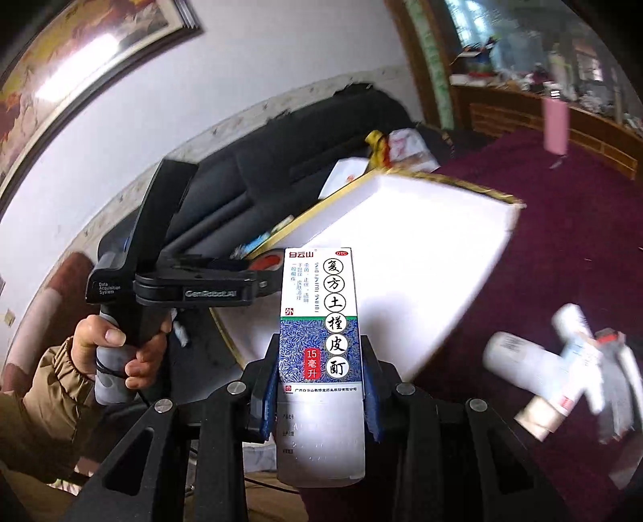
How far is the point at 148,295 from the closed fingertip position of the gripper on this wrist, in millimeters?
111

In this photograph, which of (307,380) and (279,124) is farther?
(279,124)

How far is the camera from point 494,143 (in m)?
0.390

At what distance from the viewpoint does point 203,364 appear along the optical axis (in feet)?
2.203

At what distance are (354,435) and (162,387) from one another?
2.680ft

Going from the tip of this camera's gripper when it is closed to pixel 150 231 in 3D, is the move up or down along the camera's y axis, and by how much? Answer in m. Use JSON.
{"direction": "up", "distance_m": 0.067}

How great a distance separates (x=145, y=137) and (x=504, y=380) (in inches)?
57.10

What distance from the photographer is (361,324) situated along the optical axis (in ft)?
0.703

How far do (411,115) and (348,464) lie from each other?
6.317 feet

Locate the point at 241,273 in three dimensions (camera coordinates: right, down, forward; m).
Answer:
(-0.056, -0.003, 0.175)

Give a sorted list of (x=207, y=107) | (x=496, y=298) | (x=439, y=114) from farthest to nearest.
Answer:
(x=439, y=114) → (x=207, y=107) → (x=496, y=298)

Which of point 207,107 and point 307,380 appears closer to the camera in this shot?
point 307,380

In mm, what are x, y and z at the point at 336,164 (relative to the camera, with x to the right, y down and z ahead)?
(90, -524, 1063)

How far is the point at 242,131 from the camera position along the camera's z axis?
106.5 cm

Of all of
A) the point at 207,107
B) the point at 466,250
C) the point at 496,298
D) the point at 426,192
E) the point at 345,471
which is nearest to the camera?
the point at 345,471

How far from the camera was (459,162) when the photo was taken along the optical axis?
367mm

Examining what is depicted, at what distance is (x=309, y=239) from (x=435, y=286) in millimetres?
177

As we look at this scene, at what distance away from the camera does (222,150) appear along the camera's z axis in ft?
3.210

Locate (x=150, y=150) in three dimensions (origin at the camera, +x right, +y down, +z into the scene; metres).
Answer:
(-0.829, -0.631, 0.896)

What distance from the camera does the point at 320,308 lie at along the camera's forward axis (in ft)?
0.358

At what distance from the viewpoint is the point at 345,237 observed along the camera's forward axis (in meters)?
0.309

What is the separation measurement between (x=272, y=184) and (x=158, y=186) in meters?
0.941

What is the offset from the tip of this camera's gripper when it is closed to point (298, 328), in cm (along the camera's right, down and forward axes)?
(-0.9, -1.4, -2.4)

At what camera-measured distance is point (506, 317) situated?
0.553 ft

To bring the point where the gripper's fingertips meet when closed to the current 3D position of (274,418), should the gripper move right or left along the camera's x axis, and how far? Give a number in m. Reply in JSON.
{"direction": "left", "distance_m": 0.018}

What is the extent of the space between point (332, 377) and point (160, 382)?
0.812 meters

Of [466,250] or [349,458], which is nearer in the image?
[349,458]
